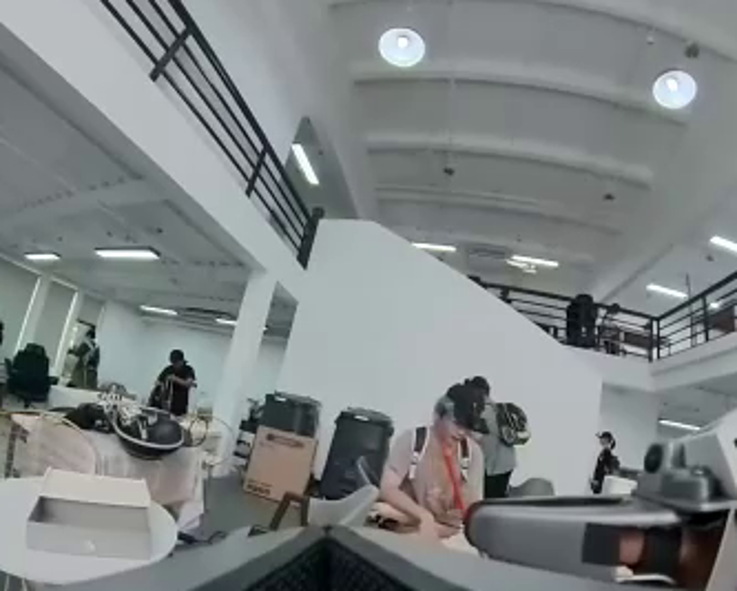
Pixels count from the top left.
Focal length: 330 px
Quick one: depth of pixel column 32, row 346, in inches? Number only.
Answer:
132.9
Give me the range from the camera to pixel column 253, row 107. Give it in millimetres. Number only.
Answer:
3392
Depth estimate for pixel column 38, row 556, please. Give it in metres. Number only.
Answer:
0.291
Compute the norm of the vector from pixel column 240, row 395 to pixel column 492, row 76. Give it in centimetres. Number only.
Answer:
574.7
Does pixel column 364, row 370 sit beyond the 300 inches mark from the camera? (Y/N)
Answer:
N
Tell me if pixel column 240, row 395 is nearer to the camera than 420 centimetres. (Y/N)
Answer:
Y
